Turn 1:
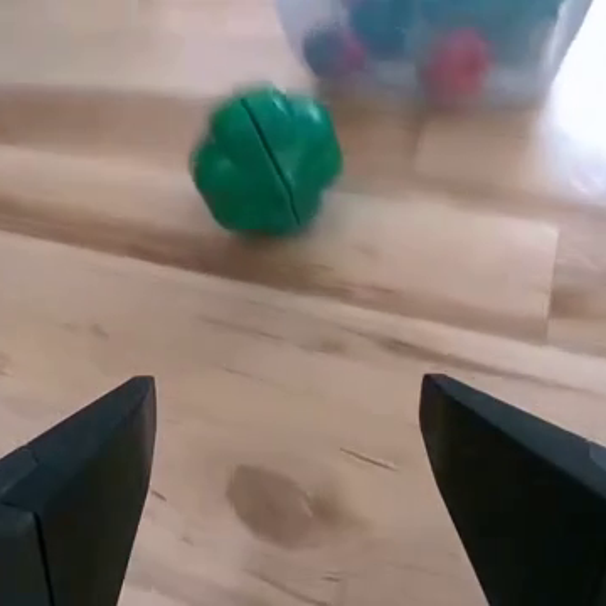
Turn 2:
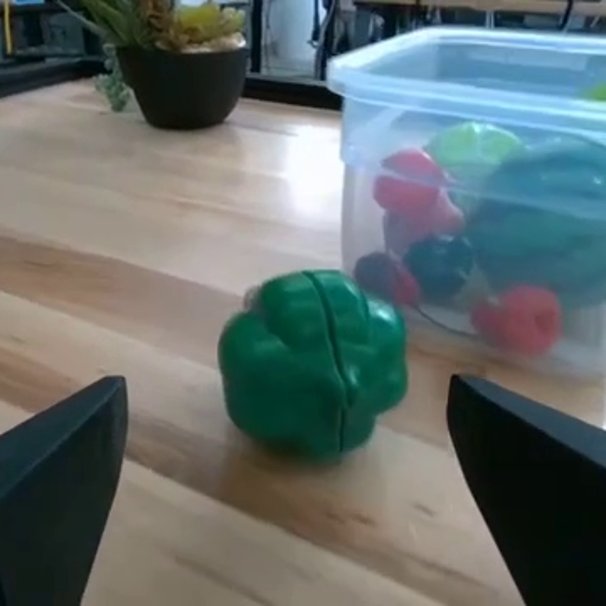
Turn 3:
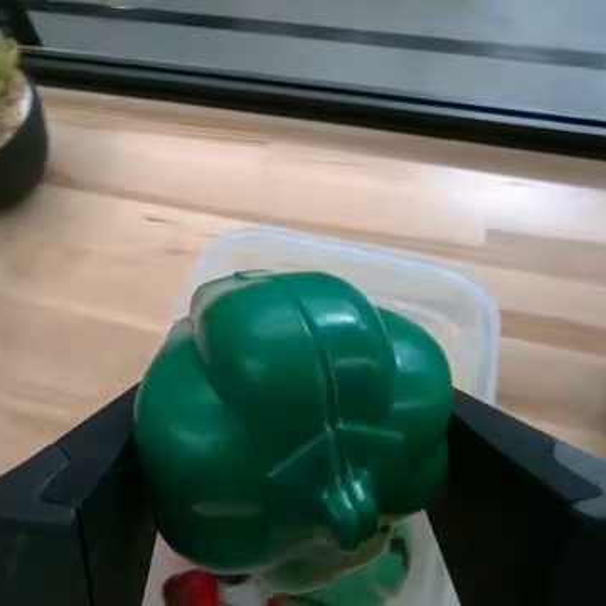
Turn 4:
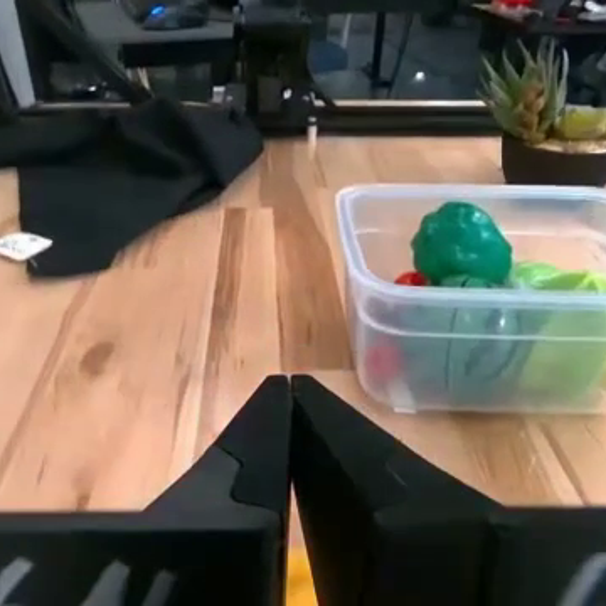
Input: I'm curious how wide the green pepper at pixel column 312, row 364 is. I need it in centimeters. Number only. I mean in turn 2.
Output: 4.0
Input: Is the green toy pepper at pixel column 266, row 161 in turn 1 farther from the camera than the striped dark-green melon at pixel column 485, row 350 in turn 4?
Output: no
